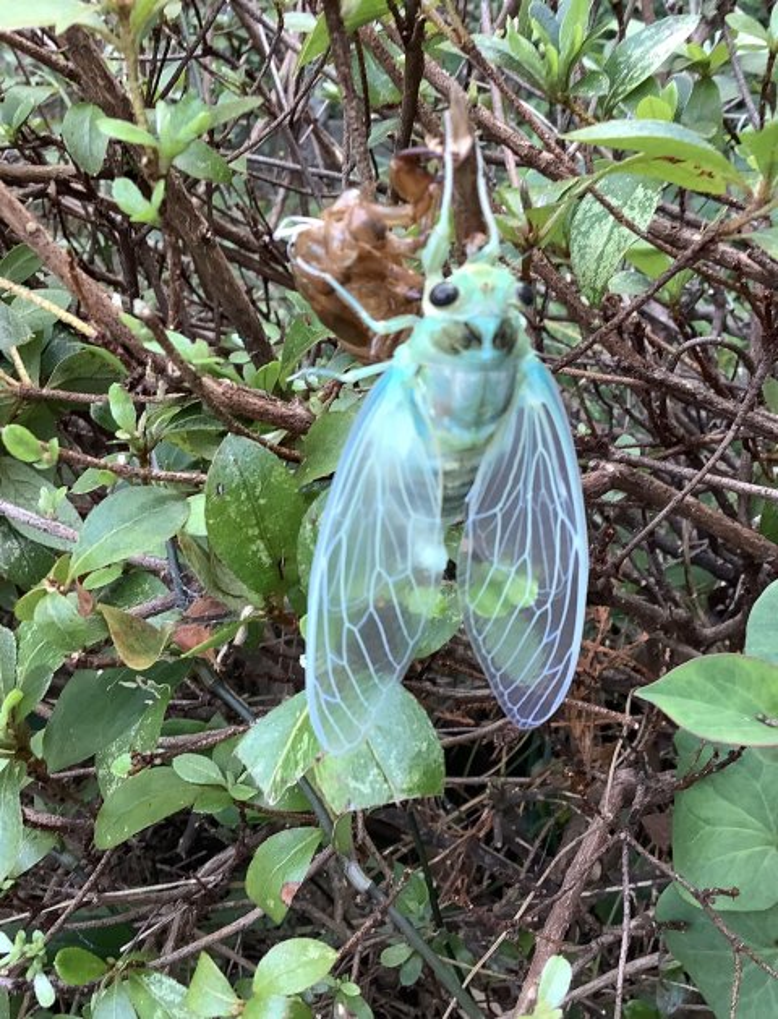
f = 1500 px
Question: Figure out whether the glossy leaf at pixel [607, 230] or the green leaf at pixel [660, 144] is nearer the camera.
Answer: The green leaf.

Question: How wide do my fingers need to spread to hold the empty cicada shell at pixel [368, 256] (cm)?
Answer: 1.3 centimeters.

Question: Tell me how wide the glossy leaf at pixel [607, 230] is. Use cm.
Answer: 0.8 centimeters.

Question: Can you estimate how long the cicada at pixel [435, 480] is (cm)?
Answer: 6.9 centimeters.

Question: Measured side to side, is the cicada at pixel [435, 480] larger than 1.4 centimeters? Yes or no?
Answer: Yes.

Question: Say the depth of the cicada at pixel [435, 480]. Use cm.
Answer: 16.3 centimeters.

